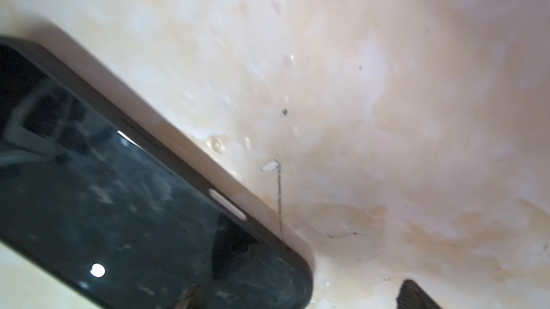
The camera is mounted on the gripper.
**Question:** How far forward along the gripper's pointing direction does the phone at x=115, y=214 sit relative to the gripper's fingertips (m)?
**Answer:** About 0.018 m.

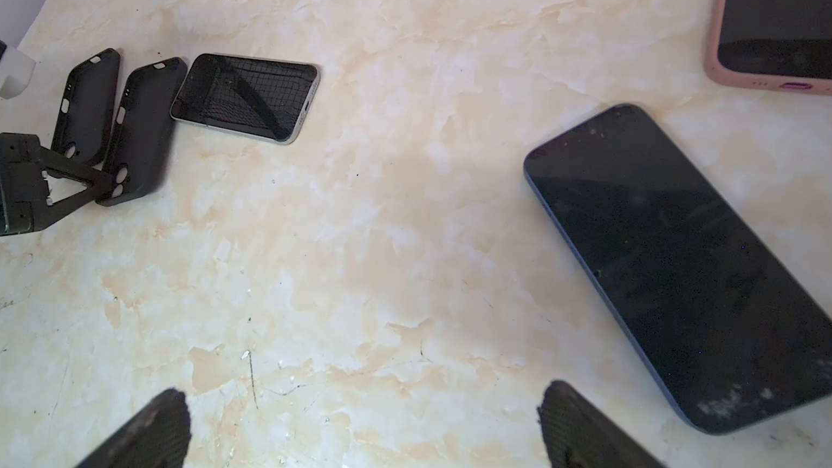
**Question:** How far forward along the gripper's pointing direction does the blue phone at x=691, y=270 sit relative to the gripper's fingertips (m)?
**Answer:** About 0.077 m.

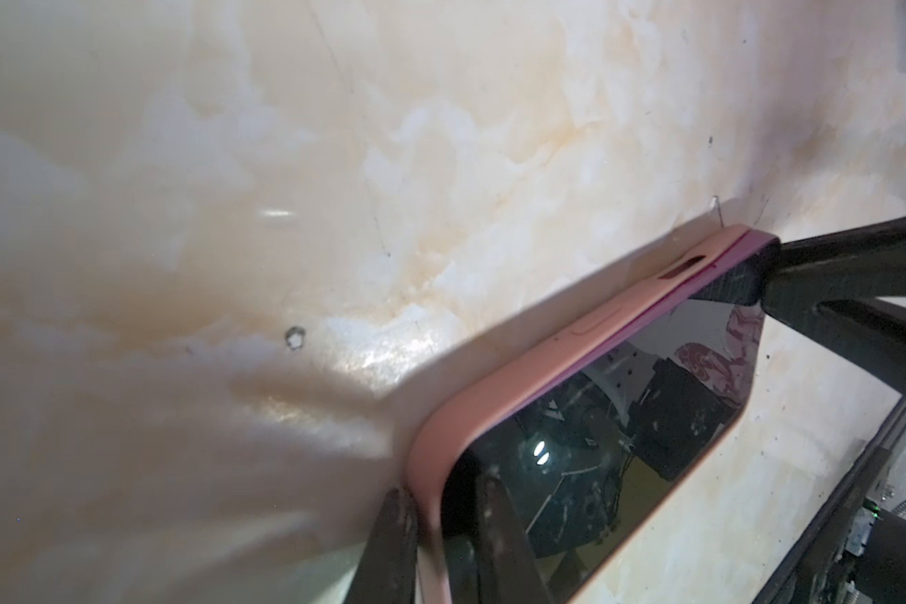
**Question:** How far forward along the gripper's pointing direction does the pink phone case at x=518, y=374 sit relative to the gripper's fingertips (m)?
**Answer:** About 0.019 m.

